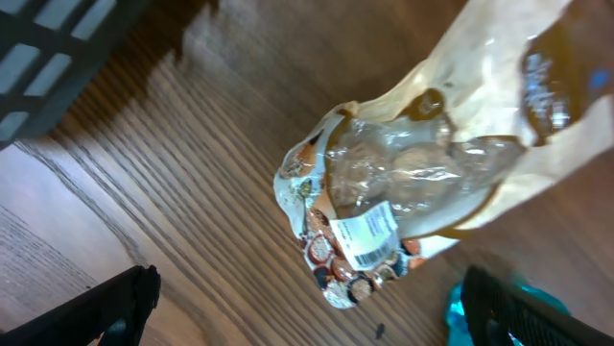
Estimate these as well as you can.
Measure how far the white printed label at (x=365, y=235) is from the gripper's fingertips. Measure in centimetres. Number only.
10.4

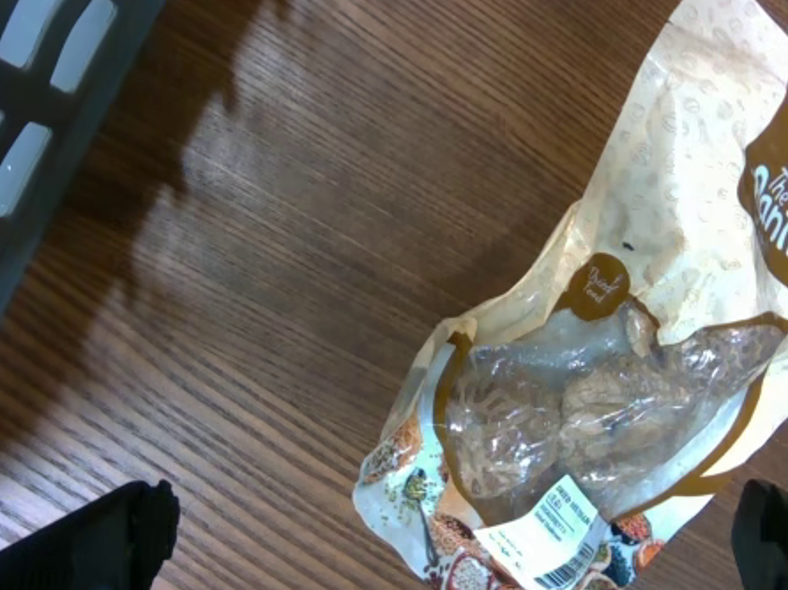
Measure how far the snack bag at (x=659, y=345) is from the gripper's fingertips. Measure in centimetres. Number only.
11.4

